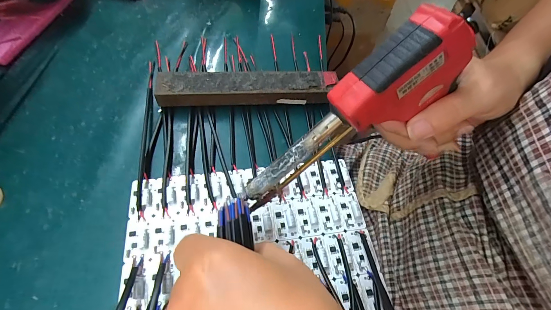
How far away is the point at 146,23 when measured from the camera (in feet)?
1.183

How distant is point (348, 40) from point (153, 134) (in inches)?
20.85

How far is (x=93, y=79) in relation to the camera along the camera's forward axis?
0.301 m

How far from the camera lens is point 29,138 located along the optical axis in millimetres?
256

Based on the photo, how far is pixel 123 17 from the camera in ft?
1.196

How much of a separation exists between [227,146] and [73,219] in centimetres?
14.0

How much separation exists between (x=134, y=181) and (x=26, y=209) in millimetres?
84

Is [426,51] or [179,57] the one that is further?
[179,57]

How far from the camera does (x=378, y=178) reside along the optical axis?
0.371m

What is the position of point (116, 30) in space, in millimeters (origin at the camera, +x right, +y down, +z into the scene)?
(-203, -159, 346)

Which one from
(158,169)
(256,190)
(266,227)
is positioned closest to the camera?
(256,190)

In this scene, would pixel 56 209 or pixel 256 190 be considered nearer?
pixel 256 190

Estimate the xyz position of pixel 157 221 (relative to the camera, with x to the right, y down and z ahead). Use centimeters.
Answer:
(-9.8, 5.5, 22.3)

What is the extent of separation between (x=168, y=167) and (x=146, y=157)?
26 mm

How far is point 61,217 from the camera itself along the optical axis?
221 millimetres

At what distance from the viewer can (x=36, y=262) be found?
20.3 cm

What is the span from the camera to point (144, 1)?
1.259 feet

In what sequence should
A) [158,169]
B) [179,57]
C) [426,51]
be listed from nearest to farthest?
[426,51]
[158,169]
[179,57]

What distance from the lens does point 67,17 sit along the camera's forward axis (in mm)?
359

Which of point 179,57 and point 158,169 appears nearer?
point 158,169

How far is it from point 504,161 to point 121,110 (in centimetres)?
34.6

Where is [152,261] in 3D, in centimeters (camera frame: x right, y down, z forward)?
(-9.4, 8.2, 20.8)

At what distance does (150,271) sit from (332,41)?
1.918 feet
